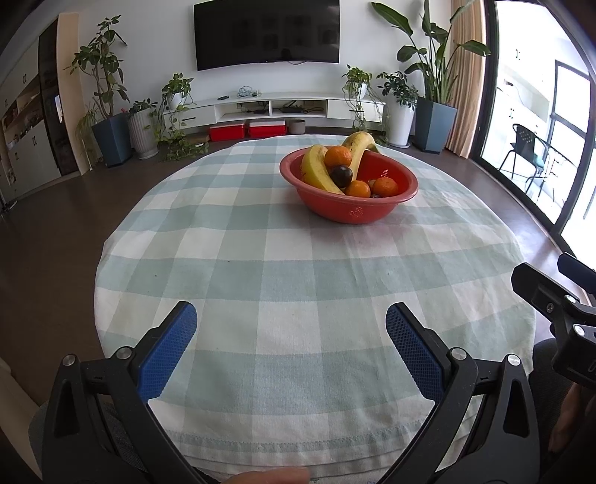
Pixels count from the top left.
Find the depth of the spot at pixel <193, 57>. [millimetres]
Approximately 1512 millimetres.
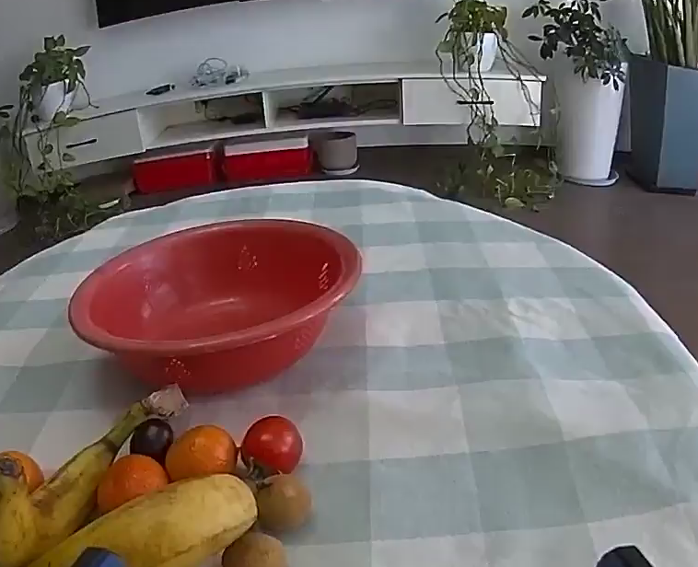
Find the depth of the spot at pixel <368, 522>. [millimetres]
Approximately 232 millimetres.
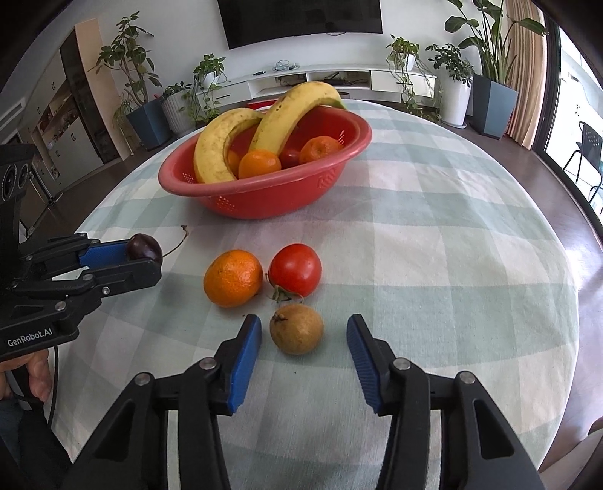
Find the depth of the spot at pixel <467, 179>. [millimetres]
Approximately 195 millimetres.
